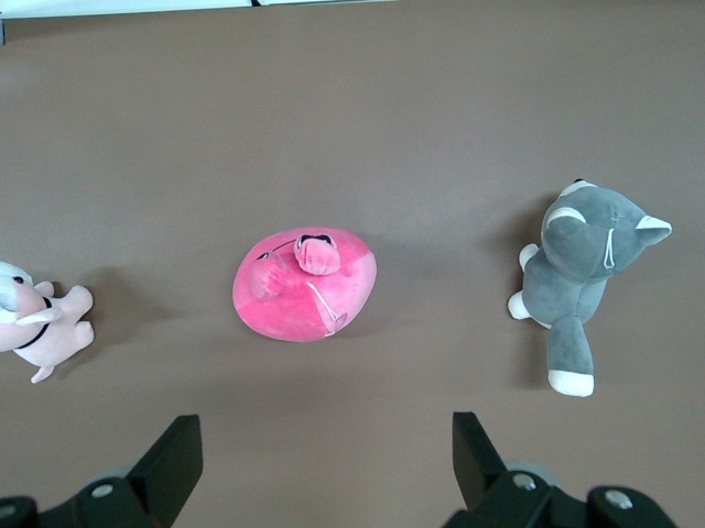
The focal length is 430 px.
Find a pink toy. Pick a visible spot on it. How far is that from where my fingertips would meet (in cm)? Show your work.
Where the fingertips would meet: at (327, 420), depth ~ 16.4 cm
Pink toy: at (304, 281), depth ~ 48.9 cm
Ahead = object depth - fingertip depth = 48.9 - 16.4 = 32.5 cm
Right of the fingertips ~ -4.7 cm
Down from the fingertips ~ -4.2 cm
Straight-line distance = sqrt(ahead**2 + right**2 + down**2) = sqrt(32.5**2 + (-4.7)**2 + (-4.2)**2) = 33.1 cm
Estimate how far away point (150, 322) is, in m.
0.646
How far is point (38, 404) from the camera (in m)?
0.650
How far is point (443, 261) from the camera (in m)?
0.639
